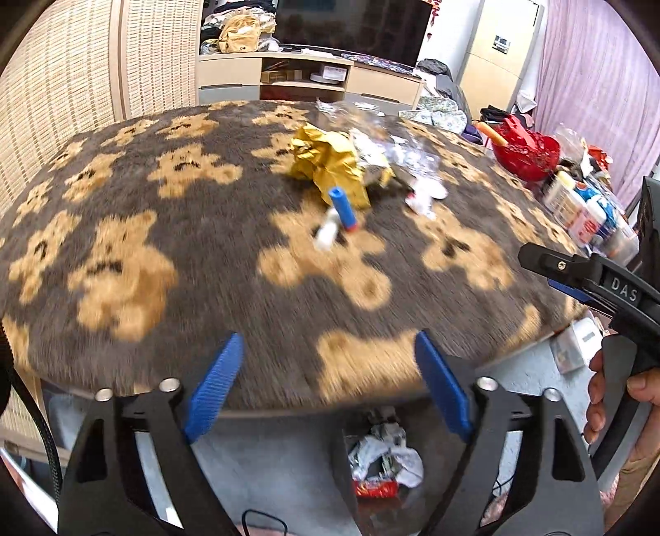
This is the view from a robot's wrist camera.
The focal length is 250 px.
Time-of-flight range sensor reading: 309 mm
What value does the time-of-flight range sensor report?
309 mm

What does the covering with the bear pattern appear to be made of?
It appears to be made of a soft, plush fabric.

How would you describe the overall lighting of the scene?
Bright and even

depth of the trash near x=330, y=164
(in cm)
20.2 cm

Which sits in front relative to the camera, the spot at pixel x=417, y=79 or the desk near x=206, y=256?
The desk near x=206, y=256

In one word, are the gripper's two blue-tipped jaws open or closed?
Open

